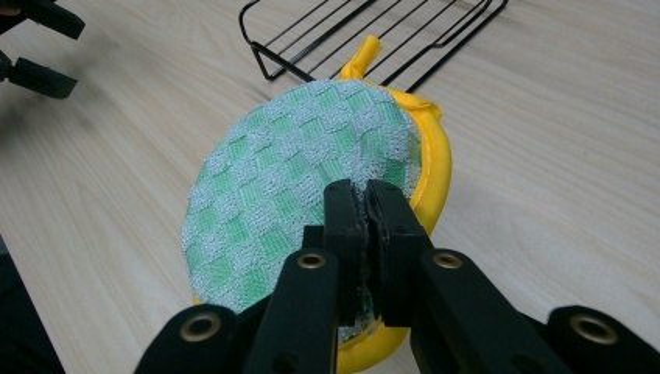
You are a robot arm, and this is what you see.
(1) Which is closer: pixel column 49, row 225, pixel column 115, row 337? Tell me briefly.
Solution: Pixel column 115, row 337.
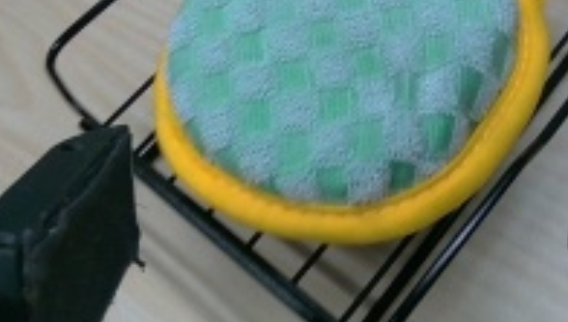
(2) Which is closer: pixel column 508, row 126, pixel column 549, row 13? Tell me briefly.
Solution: Pixel column 508, row 126.
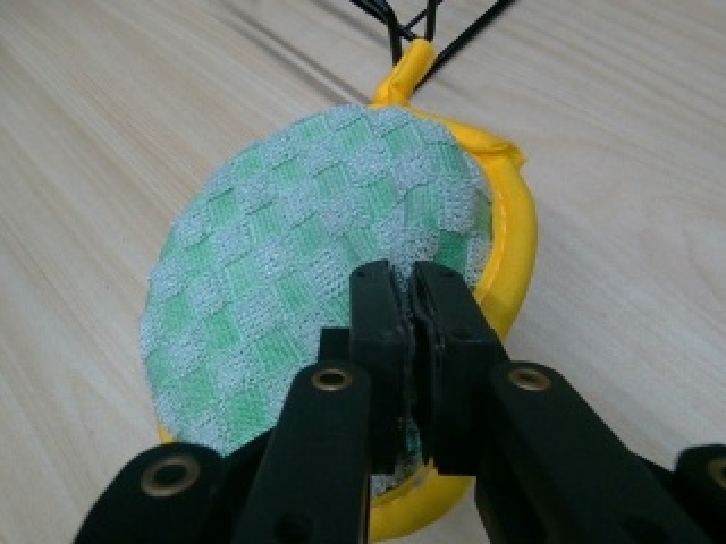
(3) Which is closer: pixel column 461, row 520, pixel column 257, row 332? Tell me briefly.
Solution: Pixel column 257, row 332.
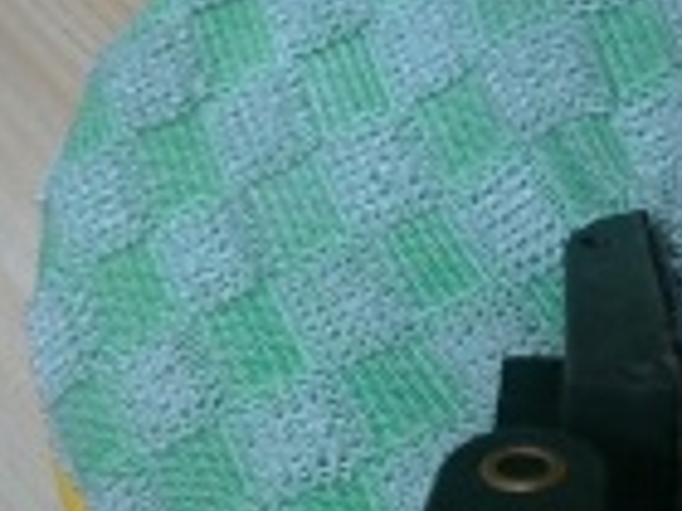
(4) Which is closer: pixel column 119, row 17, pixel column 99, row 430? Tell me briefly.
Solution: Pixel column 99, row 430.
